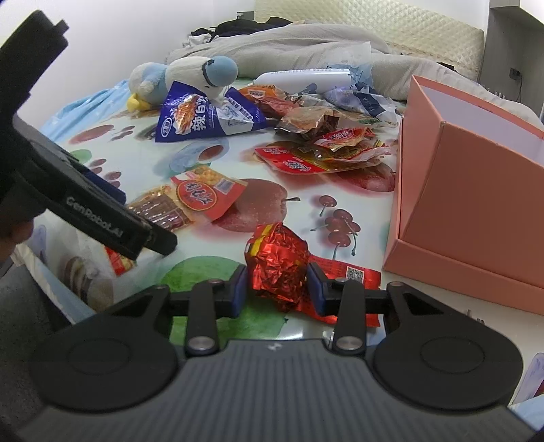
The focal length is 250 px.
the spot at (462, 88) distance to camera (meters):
0.532
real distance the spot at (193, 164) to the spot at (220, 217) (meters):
0.114
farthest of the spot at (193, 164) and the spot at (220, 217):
spot at (193, 164)
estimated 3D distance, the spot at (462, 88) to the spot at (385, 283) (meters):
0.727
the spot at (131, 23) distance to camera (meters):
1.070
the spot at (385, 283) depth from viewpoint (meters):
0.175
